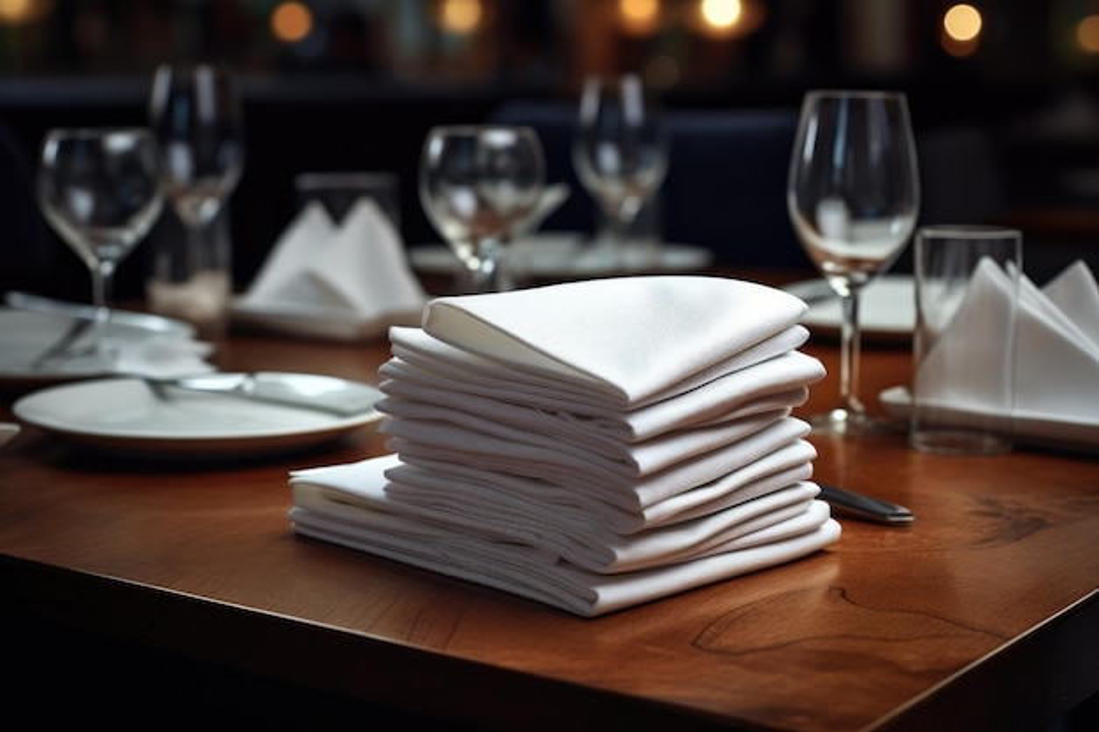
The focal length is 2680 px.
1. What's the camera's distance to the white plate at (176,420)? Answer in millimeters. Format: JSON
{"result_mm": 1611}
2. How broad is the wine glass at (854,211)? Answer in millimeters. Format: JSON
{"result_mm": 77}
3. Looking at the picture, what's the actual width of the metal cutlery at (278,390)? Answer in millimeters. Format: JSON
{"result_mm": 19}
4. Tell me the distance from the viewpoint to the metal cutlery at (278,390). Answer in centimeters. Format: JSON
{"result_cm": 166.7}
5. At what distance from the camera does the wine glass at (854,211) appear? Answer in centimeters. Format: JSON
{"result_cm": 162.3}
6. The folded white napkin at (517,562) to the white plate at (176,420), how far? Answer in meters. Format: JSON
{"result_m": 0.382}
